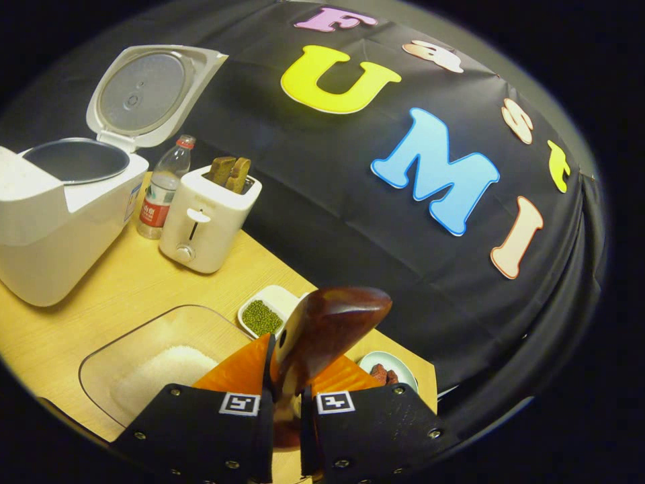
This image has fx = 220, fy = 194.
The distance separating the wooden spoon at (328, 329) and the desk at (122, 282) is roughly 32.5 cm.
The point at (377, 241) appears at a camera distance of 59.9 cm.
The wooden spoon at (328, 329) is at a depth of 6.3 cm.
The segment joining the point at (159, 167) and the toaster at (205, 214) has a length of 13.6 cm.
